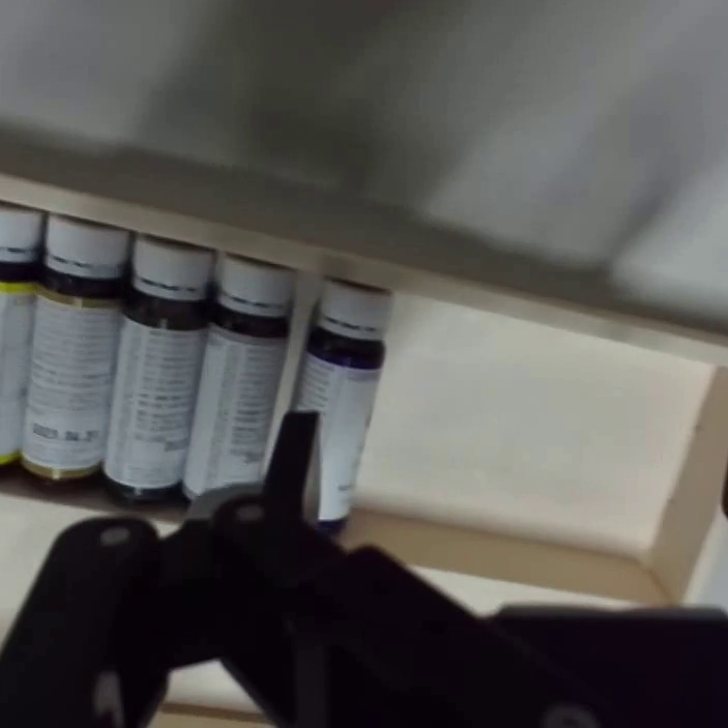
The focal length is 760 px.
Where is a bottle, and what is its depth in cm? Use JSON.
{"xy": [162, 341], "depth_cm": 21.8}
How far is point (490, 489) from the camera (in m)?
0.261
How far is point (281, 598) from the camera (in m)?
0.097
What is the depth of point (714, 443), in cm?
25.2
